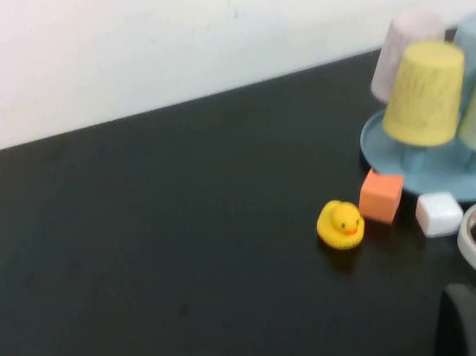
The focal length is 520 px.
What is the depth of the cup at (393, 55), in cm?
58.2
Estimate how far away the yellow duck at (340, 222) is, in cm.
50.9
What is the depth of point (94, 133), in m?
0.680
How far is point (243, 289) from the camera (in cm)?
48.2
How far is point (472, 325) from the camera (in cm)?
9.3
